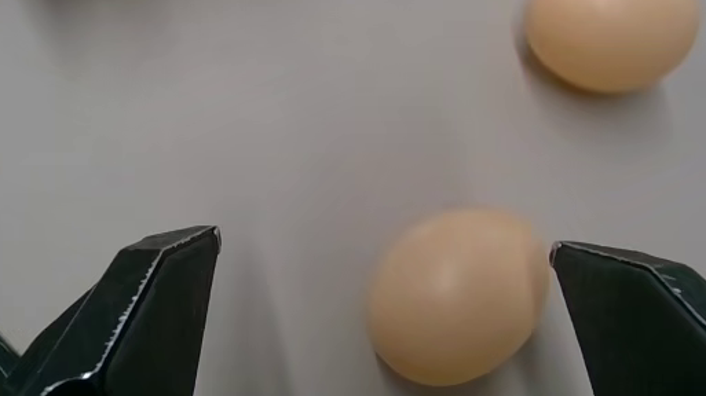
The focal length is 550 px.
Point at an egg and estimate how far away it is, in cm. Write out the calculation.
Location: (457, 293)
Opposite edges: (369, 297), (544, 297)
Size in the image = 544 - 369 = 175 px
Actual size: about 3.7 cm
Distance = focal length * actual size / size in the image = 550 * 3.7 / 175 = 11.6 cm
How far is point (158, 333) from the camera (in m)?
0.07
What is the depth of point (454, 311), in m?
0.11
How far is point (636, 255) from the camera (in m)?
0.08
